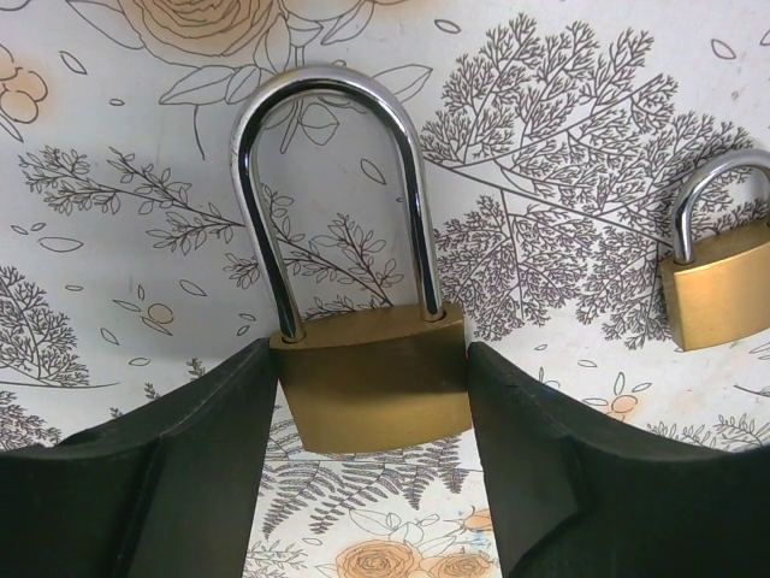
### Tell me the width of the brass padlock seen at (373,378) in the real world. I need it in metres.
0.047 m

